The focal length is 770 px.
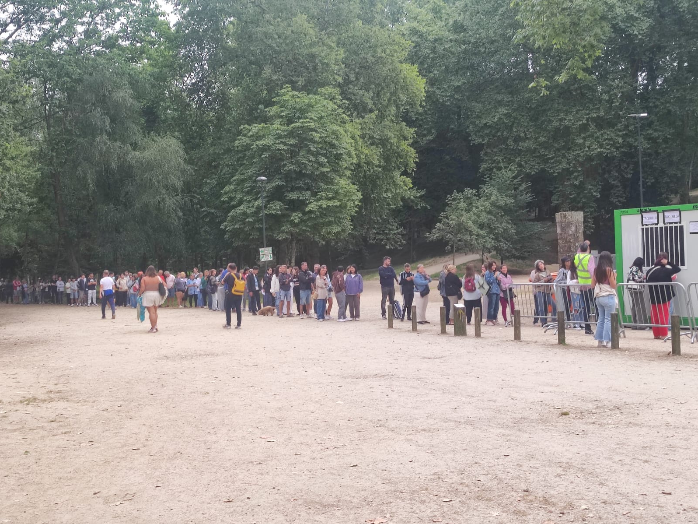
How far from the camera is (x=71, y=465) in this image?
22.7 feet

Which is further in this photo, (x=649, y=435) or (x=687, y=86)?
(x=687, y=86)

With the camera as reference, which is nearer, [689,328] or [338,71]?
[689,328]

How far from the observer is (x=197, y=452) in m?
7.18

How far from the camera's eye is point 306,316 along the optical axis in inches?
1043

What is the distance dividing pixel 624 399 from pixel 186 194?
41.7 metres

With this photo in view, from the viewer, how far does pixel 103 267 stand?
1938 inches

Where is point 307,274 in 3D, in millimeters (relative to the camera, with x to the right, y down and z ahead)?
(-1423, 432, 26391)

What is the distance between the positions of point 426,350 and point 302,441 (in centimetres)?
761

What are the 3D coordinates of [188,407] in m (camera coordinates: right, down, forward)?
(-1.98, 1.79, 9.52)

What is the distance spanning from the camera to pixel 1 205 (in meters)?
35.7

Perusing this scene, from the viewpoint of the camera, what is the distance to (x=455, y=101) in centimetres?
5294

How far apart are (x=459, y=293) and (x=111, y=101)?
98.0 feet

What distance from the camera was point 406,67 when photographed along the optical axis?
4728 cm

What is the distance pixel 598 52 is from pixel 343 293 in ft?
33.8

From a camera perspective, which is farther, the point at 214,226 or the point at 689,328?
the point at 214,226

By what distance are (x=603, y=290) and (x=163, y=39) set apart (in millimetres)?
44536

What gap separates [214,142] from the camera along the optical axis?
157 feet

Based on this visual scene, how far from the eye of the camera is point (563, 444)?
6934mm

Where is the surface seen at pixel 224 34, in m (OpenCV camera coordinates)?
(-7.41, -13.51, 46.09)

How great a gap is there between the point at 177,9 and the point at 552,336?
3883cm

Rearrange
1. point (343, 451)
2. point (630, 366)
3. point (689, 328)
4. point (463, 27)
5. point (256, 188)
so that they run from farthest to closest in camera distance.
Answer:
point (463, 27) → point (256, 188) → point (689, 328) → point (630, 366) → point (343, 451)

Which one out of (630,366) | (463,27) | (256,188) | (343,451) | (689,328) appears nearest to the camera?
(343,451)
